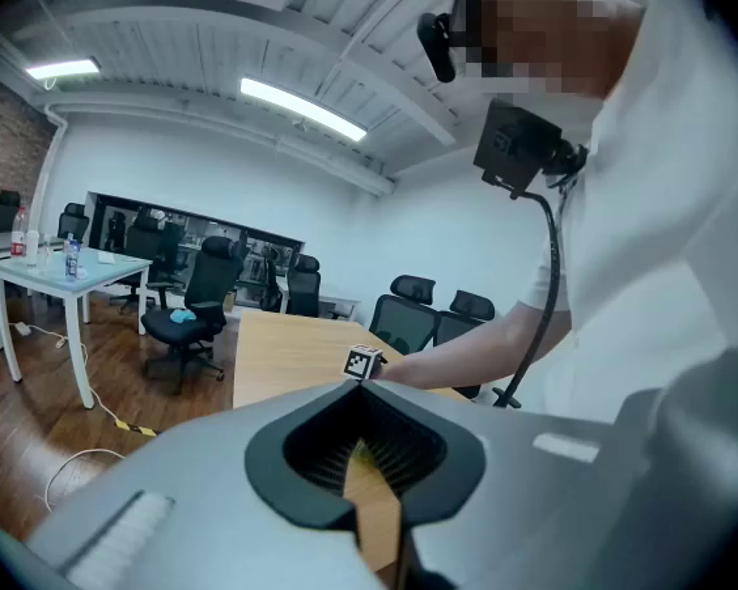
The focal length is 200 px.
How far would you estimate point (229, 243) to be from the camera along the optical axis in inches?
55.76

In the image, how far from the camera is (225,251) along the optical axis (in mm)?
1403

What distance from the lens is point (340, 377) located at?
0.653 meters

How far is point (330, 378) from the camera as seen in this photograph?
628 millimetres

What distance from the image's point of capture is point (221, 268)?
1.397 metres
